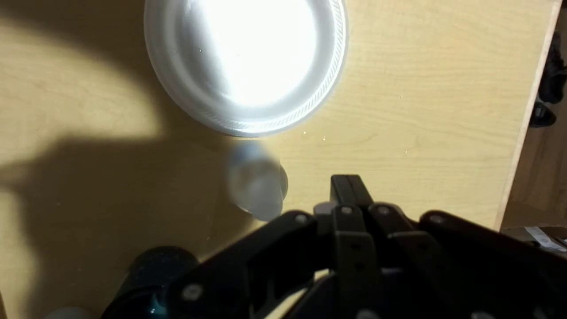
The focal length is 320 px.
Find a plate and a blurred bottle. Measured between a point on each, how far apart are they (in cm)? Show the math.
Plate: at (248, 66), depth ≈ 37.5 cm
Blurred bottle: at (255, 181), depth ≈ 29.6 cm
Difference across the image ≈ 12.9 cm
Depth difference = 37.5 − 29.6 = 7.9 cm
Straight-line distance = √(difference across the image² + depth difference²) = √(12.9² + 7.9²) = 15.1 cm
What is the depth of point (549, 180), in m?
1.609
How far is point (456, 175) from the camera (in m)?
0.483
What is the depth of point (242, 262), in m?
0.096
